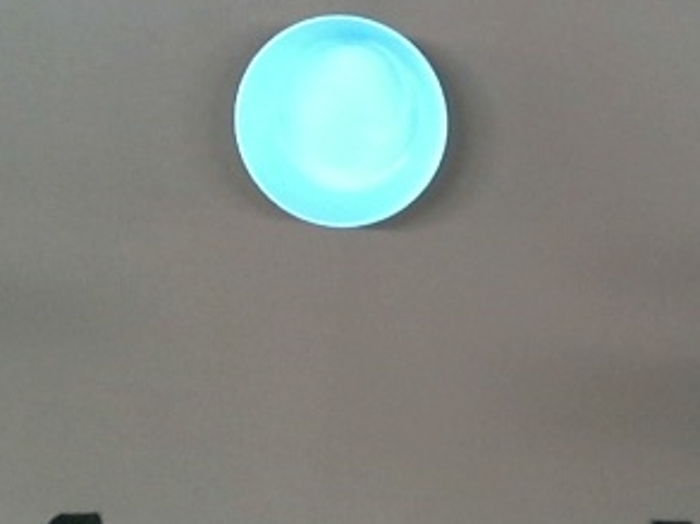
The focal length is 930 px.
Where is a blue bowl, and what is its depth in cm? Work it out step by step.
Location: (340, 123)
Endpoints: (340, 15), (340, 226)
Size in the image = 226 - 15 = 211 px
Real size ≈ 12.2 cm
Depth = focal length · real size / size in the image = 930 · 12.2 / 211 = 53.8 cm
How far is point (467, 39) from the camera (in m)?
0.552
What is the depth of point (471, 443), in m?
0.603
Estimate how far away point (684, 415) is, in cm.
59.6
